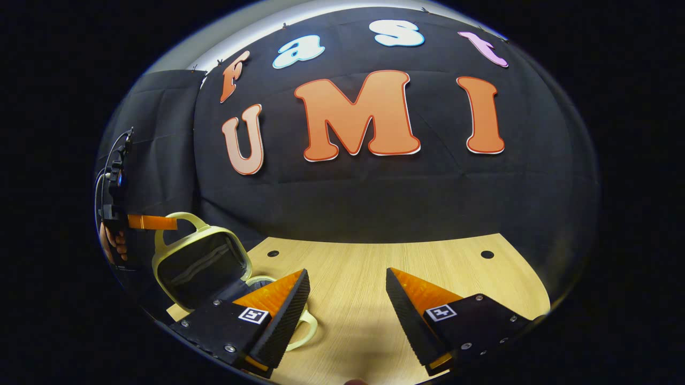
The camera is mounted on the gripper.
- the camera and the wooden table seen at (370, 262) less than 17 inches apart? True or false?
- False
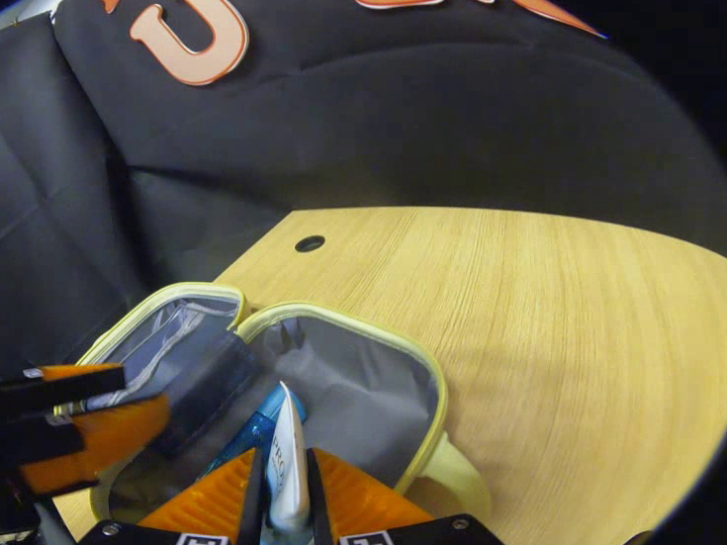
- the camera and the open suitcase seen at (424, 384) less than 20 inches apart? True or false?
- True
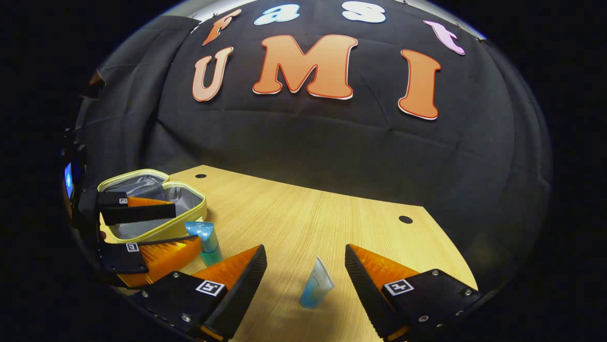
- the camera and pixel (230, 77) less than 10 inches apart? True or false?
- False
